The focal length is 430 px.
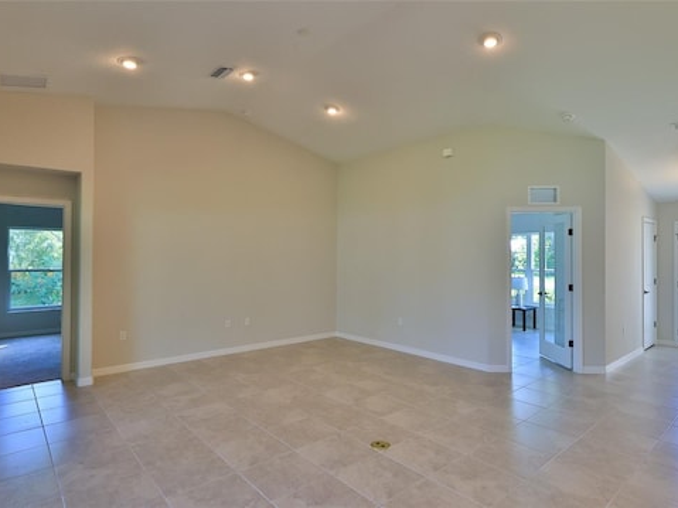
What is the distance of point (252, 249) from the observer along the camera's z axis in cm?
679

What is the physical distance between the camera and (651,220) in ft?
22.1

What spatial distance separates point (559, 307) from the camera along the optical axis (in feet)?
18.6

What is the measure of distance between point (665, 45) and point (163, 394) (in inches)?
223

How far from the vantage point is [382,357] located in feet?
20.7

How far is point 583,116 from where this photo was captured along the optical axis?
4605 mm

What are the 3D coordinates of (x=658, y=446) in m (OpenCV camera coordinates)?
(2.51, 1.51, 3.23)

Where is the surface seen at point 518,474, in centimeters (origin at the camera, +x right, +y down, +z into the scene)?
(123, 151, 287)

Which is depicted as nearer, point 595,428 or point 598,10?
point 598,10

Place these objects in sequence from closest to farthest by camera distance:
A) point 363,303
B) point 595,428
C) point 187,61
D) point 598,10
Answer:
point 598,10, point 595,428, point 187,61, point 363,303

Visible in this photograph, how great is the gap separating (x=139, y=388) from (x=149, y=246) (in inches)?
73.1

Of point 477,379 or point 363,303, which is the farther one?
point 363,303

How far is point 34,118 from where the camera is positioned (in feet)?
15.7

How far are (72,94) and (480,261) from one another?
5163 millimetres

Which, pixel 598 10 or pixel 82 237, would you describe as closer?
pixel 598 10

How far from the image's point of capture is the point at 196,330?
6.27 m

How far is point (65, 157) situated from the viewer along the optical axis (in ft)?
16.3

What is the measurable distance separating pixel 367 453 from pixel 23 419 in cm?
321

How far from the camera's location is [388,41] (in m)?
4.05

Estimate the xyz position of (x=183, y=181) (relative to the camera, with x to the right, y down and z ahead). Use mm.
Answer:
(-2132, -997, 6154)

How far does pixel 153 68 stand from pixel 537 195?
184 inches

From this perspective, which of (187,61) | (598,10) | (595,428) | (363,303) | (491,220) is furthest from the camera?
(363,303)

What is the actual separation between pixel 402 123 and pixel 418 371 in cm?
331
